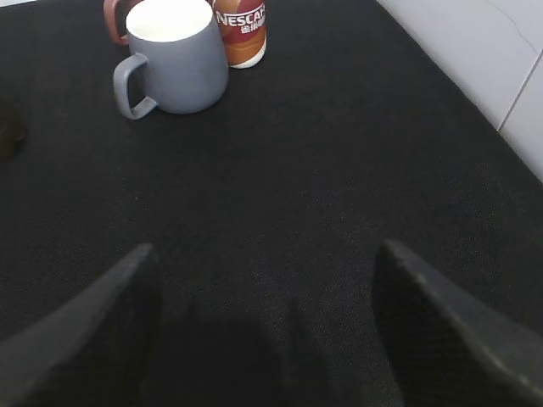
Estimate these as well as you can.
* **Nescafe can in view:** Yes.
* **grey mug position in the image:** (170, 59)
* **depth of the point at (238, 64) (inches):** 15.6
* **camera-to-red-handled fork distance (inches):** Not in this picture.
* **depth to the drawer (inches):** Not in this picture.
